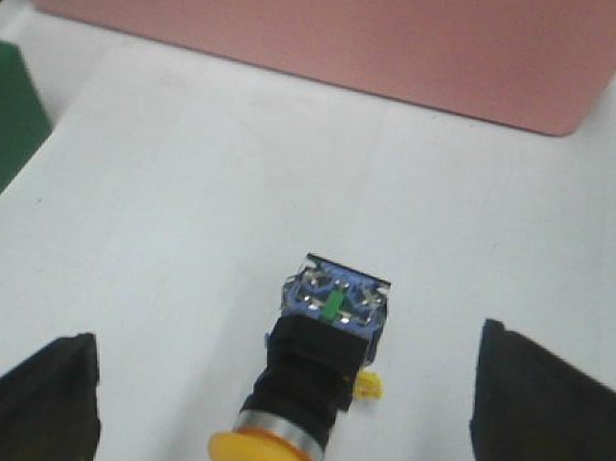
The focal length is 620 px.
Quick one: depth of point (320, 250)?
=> Its depth is about 26.0 cm.
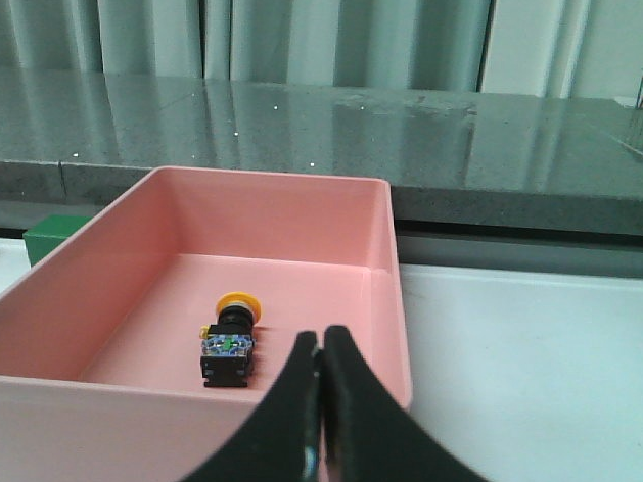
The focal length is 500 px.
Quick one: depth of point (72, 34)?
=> Its depth is about 113.2 cm.
